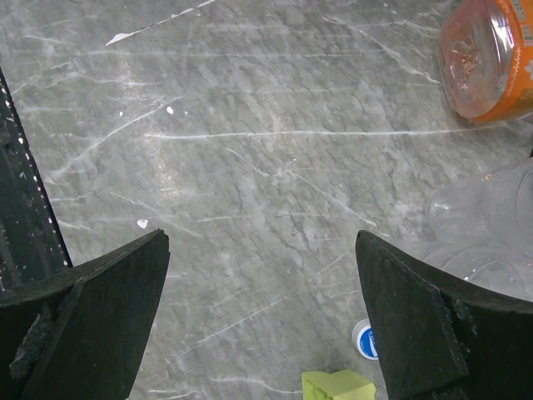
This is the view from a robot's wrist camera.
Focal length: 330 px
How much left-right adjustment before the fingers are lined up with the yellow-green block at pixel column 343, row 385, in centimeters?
Right: 6.1 cm.

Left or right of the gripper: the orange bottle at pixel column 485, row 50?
Right.

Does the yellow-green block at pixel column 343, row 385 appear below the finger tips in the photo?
Yes.

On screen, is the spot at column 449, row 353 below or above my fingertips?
Below.

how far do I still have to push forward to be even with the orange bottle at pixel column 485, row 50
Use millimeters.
163 mm.

